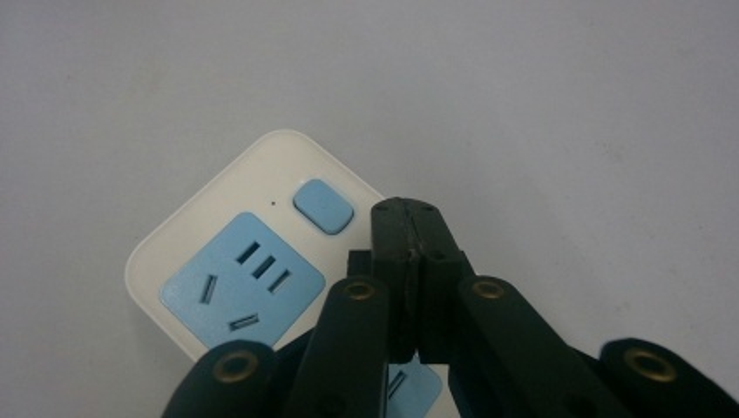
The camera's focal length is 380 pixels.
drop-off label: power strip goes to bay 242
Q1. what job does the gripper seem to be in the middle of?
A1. it seems to be reaching over a power strip, maybe to press its switch or move it.

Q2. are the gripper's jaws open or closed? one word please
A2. closed

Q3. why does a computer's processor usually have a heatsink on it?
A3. it draws heat away so the processor doesn't overheat.

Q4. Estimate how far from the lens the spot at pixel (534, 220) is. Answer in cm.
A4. 15.1 cm

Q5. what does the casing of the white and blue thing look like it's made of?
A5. it looks like it's made of hard plastic.

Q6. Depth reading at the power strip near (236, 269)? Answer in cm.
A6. 10.7 cm

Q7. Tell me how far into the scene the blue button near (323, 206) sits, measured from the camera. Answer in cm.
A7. 11.4 cm

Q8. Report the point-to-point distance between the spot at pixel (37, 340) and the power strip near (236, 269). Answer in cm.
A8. 7.6 cm

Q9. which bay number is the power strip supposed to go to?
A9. it's supposed to go to bay 242.

